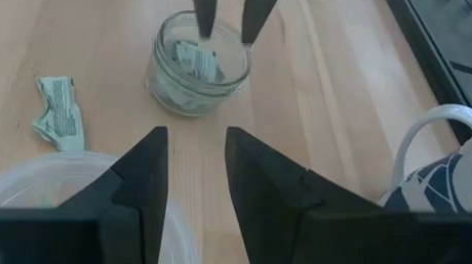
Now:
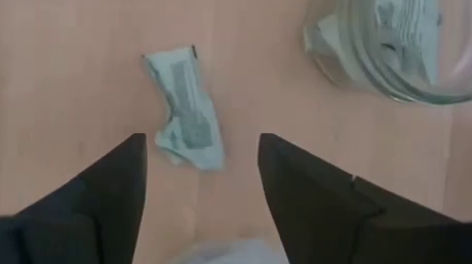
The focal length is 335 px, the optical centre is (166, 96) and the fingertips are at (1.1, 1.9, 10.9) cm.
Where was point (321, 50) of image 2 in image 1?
[158, 90]
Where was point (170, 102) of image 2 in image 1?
[48, 102]
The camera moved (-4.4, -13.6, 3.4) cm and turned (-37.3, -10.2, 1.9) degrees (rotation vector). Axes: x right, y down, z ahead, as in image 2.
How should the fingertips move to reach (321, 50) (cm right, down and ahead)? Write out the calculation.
Same point in image 1: (158, 90)
Lens distortion: small
Corrected for the turn = (158, 90) rotated by (37.3, 10.2, -1.9) degrees = (222, -172)
Shift in y = -172 - 50 = -222 px
Pixels from centre = -172 - 96 = -268 px
Depth = (focal length * move down - pixels from centre * move ahead) / shift = (335 * (-13.6) - (-268) * 3.4) / (-222) = (-4556 - (-911.2)) / (-222) = -3644.8 / (-222) = 16.4 cm
Right of the camera = (x - centre x) * depth / focal length = (321 - 166) * 16.4 / 335 = 7.6 cm
Down from the camera = (y - centre y) * depth / focal length = (50 - 96) * 16.4 / 335 = -2.3 cm
From the fingertips = (right, down, depth) - fingertips = (7.6, -2.3, 16.4) - (1.1, 1.9, 10.9) = (6.5, -4.2, 5.5) cm
Between the fingers? no
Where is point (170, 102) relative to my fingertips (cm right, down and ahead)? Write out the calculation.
Same point in image 1: (48, 102)
Lens distortion: small
Corrected for the turn = (48, 102) rotated by (37.3, 10.2, -1.9) degrees = (91, -140)
Shift in y = -140 - 102 = -242 px
Pixels from centre = -140 - 96 = -236 px
Depth = (focal length * move down - pixels from centre * move ahead) / shift = (335 * (-13.6) - (-236) * 3.4) / (-242) = (-4556 - (-802.4)) / (-242) = -3753.6 / (-242) = 15.5 cm
Right of the camera = (x - centre x) * depth / focal length = (170 - 166) * 15.5 / 335 = 0.2 cm
Down from the camera = (y - centre y) * depth / focal length = (102 - 96) * 15.5 / 335 = 0.3 cm
From the fingertips = (right, down, depth) - fingertips = (0.2, 0.3, 15.5) - (1.1, 1.9, 10.9) = (-0.9, -1.6, 4.6) cm
Between the fingers? no
